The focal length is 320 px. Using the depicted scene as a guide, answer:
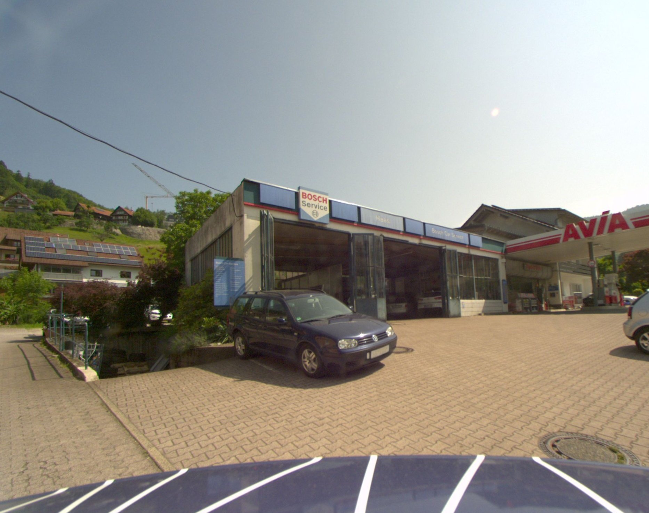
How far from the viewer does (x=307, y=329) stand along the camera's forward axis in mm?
5838

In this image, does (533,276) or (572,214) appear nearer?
(533,276)

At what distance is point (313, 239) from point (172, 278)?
7.42 m

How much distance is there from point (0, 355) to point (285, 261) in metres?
13.3

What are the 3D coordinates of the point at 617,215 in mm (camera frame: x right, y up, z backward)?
(15098, 2239, -14528)

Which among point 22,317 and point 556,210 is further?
point 22,317

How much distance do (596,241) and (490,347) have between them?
14320 millimetres

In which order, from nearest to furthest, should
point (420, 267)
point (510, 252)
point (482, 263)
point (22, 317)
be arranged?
point (510, 252), point (482, 263), point (420, 267), point (22, 317)

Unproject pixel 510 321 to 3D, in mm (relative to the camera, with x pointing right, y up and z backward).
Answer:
(8522, -2888, -13046)

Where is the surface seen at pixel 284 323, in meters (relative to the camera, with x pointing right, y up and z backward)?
(-0.69, -1.22, -5.77)

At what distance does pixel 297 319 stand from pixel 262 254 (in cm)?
368

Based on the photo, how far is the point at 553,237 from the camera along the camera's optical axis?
56.3 feet

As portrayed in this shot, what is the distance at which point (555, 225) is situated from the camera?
22.9 m

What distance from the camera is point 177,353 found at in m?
9.19

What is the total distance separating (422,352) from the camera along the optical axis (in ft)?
23.7

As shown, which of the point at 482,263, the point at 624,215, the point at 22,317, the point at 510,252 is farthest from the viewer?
the point at 22,317

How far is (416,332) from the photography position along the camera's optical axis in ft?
34.2

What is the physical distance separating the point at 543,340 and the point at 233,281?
9550 mm

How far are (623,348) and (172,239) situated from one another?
4506 centimetres

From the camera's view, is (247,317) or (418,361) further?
(247,317)

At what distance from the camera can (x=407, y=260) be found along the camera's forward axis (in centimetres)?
2165

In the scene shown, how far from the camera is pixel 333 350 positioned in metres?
4.90

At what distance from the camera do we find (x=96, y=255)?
204ft
